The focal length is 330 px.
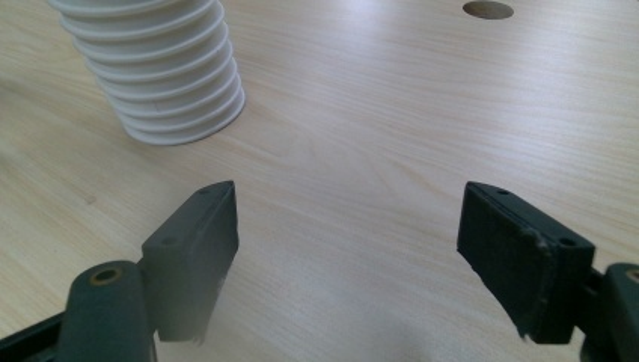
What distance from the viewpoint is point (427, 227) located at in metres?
0.16

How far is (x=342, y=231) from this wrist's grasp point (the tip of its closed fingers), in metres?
0.06

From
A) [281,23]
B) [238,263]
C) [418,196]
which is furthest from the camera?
[281,23]

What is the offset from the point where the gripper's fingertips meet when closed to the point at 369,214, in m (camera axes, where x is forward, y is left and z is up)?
(0.058, -0.018, -0.011)

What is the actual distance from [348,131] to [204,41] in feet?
0.33

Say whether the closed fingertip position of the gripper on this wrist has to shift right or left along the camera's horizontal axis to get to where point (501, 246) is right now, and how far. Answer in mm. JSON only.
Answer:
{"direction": "right", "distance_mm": 36}

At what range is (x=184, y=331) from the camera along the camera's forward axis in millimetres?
70

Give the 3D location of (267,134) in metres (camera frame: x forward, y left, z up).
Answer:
(0.215, 0.034, 0.030)

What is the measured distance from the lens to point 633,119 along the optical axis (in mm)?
211

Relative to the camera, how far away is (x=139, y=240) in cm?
16.5

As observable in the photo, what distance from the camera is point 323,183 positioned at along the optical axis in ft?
0.61

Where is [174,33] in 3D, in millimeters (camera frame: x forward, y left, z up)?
(169, 75, 76)

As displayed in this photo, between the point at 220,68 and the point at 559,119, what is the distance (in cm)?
22.1

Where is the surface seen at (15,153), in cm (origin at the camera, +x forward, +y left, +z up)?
(21.5, 20.0, 1.8)

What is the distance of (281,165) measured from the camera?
0.20m

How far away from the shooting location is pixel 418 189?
180 millimetres

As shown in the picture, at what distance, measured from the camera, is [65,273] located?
154 mm

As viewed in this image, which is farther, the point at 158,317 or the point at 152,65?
the point at 152,65

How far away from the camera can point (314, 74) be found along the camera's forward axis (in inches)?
10.35

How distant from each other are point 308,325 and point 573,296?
95mm

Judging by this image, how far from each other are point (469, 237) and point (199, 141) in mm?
176

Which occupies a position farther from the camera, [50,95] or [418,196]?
[50,95]

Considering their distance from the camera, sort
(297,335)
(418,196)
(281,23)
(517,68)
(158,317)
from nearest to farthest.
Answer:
(158,317) < (297,335) < (418,196) < (517,68) < (281,23)

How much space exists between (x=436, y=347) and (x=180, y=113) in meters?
0.18

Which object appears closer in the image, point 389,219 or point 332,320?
point 332,320

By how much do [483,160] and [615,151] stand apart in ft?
0.26

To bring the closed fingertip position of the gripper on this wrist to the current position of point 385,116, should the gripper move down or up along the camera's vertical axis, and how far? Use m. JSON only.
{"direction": "up", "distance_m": 0.050}
